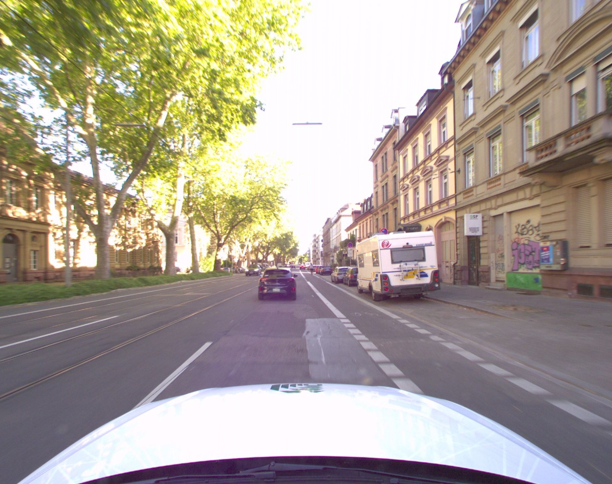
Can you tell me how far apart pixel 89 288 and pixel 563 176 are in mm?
22598

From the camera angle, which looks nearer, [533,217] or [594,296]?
[594,296]

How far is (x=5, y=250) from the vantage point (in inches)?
927

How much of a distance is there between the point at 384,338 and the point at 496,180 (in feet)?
42.1

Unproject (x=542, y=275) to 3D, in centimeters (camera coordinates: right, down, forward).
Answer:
(922, 133, 1277)

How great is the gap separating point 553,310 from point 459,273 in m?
10.4

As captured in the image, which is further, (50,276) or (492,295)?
(50,276)

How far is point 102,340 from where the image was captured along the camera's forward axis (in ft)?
20.2

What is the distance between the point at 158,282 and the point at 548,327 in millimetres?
24977

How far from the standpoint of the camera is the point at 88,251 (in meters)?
33.9

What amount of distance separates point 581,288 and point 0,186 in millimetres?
35025

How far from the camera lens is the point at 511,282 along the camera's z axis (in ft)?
48.3

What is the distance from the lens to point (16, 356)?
5.10 meters

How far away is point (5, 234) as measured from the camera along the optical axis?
2325 cm

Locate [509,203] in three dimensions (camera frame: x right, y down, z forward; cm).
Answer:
(917, -166, 1494)

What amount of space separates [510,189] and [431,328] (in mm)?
9831

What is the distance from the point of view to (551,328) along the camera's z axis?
23.7 ft

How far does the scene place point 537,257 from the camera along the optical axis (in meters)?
13.5

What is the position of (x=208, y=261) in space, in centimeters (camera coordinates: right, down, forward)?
(-2002, 412, 6383)

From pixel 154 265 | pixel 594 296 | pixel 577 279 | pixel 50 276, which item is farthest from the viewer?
pixel 154 265

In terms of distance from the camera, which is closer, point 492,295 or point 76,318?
point 76,318

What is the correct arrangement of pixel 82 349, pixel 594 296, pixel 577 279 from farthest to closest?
pixel 577 279 → pixel 594 296 → pixel 82 349

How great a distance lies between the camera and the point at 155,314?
9608 millimetres
